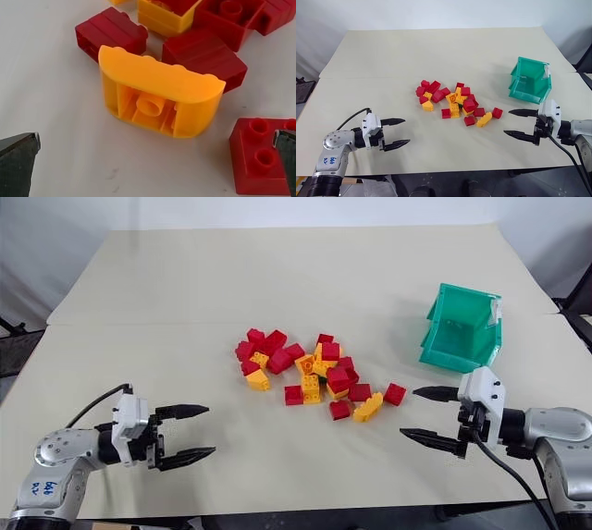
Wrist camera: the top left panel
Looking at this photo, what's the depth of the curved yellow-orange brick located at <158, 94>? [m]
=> Roughly 0.149 m.
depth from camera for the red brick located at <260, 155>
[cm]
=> Looks like 14.9 cm.
